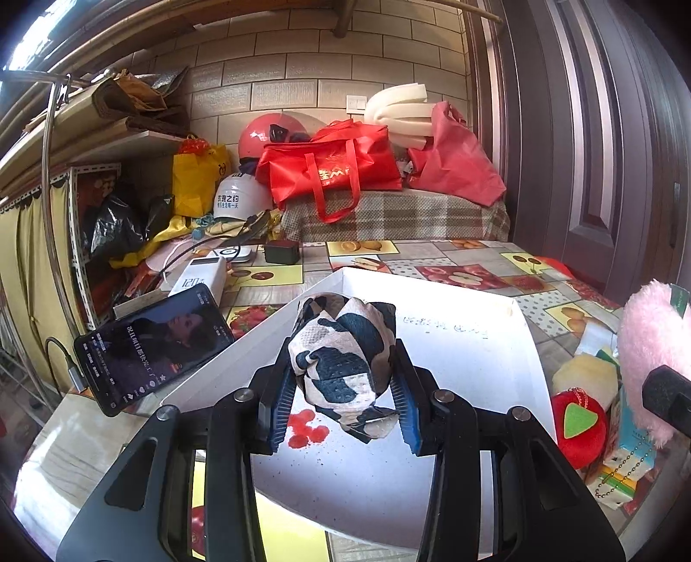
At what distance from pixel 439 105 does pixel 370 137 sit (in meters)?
0.249

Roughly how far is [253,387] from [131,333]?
7.22 inches

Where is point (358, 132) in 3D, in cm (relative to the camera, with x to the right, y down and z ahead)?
(4.8, -44.1, 69.1)

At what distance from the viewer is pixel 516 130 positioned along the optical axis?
25.92 inches

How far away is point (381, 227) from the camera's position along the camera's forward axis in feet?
2.488

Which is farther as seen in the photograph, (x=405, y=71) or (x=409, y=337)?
(x=405, y=71)

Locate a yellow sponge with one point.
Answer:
[584,376]

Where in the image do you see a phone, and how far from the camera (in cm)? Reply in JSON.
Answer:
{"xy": [150, 346], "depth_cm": 18.9}

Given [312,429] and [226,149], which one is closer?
[312,429]

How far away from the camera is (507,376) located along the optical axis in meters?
0.216

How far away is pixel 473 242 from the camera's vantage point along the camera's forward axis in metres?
0.647

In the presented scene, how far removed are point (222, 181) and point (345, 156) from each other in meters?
0.429

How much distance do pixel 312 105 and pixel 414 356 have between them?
40.20 inches

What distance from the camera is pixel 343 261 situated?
1.752 feet

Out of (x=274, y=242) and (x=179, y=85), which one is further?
(x=179, y=85)

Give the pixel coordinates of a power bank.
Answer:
(201, 278)

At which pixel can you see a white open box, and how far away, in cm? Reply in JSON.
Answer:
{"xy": [474, 359], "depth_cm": 24.7}

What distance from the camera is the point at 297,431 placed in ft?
0.560

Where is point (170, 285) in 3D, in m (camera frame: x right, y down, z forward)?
(-0.287, 0.004, 0.380)

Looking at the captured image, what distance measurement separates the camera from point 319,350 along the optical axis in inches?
3.18

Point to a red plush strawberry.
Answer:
(576, 422)

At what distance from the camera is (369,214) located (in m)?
0.742
